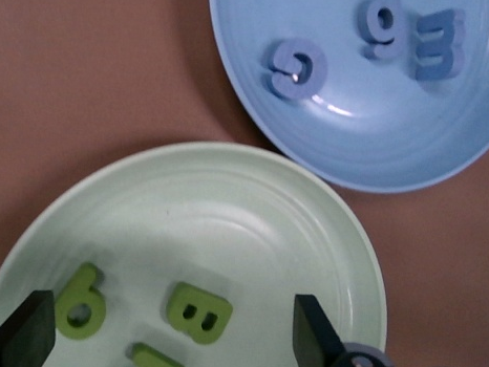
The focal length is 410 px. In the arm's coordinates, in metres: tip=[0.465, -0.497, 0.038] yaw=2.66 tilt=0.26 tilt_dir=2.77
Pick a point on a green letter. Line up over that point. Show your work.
Green letter: pixel (198, 312)
Going straight down, the gripper lands at: (158, 279)
Error right in the image ≈ 0.019 m
Error up in the image ≈ -0.016 m
Image right, in the arm's axes = (cos(yaw), sin(yaw)) = (cos(2.66), sin(2.66)) = (-0.886, 0.463)
Image up, in the arm's axes = (-sin(yaw), cos(yaw)) = (-0.463, -0.886)
Move = error right * image right + error up * image up = 0.019 * (-0.886, 0.463) + (-0.016) * (-0.463, -0.886) = (-0.009, 0.023) m
New position = tip + move = (0.465, -0.497) + (-0.009, 0.023) = (0.456, -0.474) m
Distance to move = sqrt((-0.009)^2 + 0.023^2) = 0.025 m
Lined up before the move (within 0.02 m)? 0.025 >= 0.02, so no
